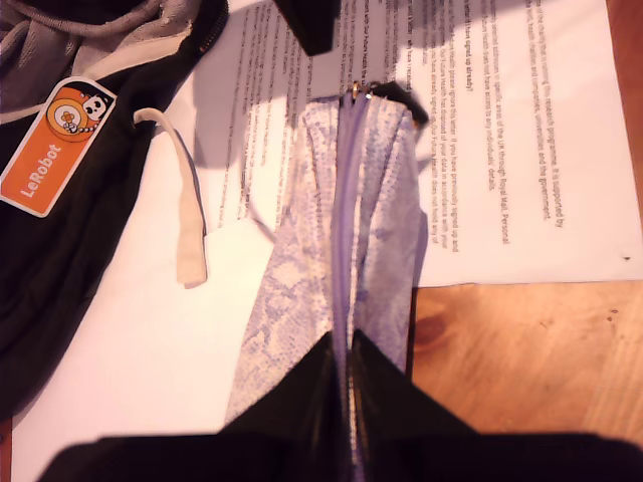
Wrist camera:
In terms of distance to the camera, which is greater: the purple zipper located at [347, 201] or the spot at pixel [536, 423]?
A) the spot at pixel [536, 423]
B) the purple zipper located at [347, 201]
A)
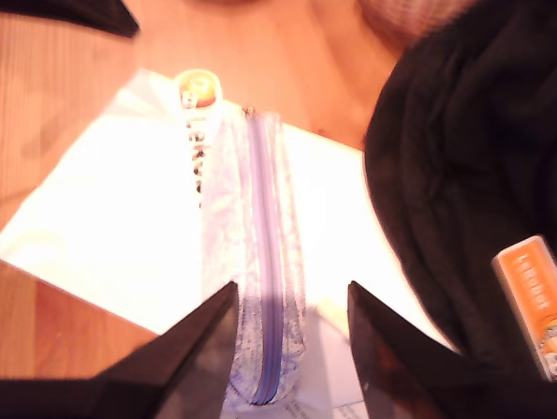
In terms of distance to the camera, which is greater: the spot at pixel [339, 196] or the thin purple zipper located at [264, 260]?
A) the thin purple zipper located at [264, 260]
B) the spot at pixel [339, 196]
B)
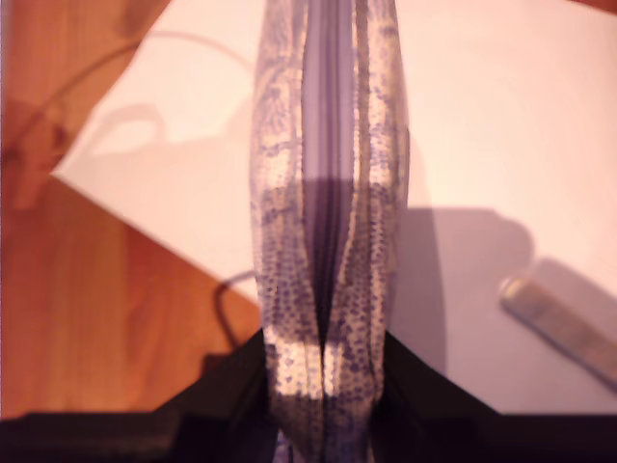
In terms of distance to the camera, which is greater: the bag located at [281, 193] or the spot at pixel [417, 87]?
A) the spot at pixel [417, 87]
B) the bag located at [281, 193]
A)
